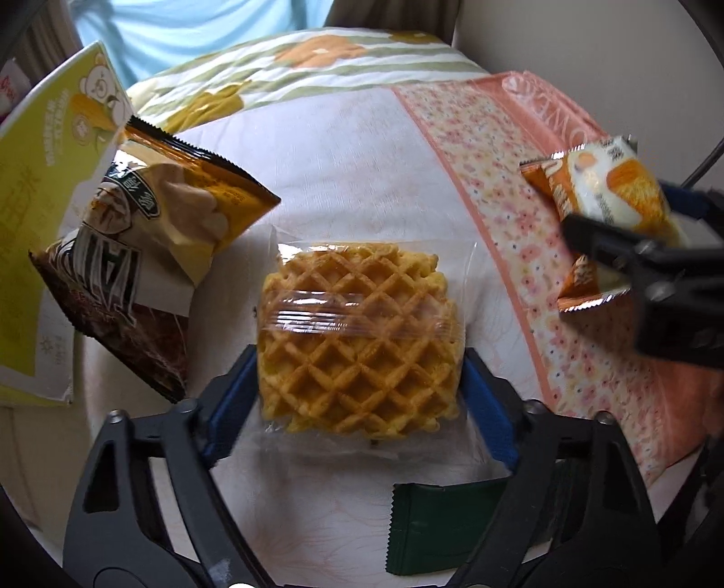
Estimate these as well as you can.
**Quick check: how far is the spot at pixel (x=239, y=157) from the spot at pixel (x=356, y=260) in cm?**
14.1

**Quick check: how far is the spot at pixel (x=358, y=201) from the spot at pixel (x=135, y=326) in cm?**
13.0

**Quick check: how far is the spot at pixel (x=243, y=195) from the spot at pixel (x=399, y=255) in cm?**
7.5

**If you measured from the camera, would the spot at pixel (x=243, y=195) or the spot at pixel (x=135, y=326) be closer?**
spot at pixel (x=135, y=326)

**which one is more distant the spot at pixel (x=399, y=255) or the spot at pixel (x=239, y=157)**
spot at pixel (x=239, y=157)

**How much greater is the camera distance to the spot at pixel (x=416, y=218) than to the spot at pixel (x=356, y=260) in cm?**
4.9

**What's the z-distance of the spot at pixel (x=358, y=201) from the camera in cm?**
15.3

